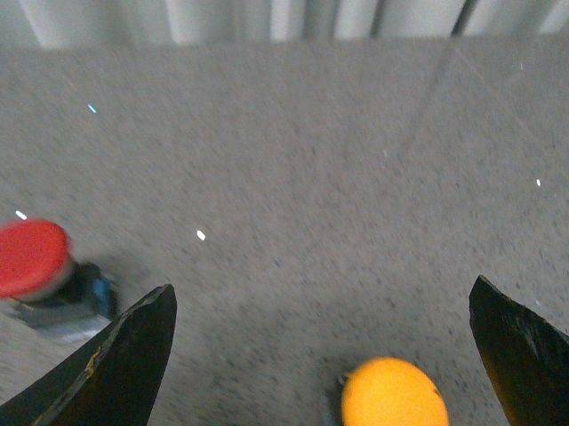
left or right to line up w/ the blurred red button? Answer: left
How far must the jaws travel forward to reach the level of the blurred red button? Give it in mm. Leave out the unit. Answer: 41
